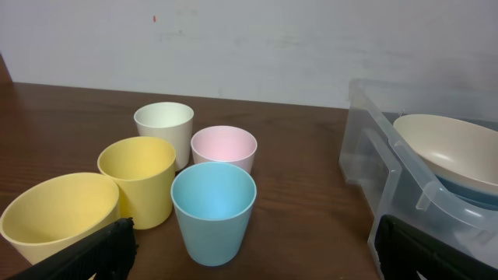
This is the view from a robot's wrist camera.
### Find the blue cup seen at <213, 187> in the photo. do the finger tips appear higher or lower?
The finger tips are lower in the photo.

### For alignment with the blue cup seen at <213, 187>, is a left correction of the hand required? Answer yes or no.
yes

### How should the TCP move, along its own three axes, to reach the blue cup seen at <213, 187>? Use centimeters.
Move the gripper 4.0 centimeters left, 9.3 centimeters down and 15.2 centimeters forward.

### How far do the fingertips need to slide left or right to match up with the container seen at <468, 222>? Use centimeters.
Best guess: 13.7 centimeters right.

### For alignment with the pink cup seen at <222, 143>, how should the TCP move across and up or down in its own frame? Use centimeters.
To center the pink cup seen at <222, 143> on the tool axis, the gripper moves 3.8 centimeters left and 7.8 centimeters down.

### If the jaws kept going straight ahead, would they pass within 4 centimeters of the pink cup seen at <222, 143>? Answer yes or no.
no

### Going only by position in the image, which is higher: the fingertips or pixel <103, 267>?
In the image, the fingertips appear higher than pixel <103, 267>.

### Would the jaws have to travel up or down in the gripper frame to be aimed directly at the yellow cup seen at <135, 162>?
Go down.

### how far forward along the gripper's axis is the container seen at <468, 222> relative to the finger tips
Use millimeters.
It's 48 millimeters.

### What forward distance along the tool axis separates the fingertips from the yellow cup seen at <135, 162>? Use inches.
Around 7.2 inches forward.

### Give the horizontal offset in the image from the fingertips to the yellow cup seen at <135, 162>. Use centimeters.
Something like 13.5 centimeters left.

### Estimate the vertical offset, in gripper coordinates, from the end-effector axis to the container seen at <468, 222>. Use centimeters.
It's 4.3 centimeters down in the gripper's frame.

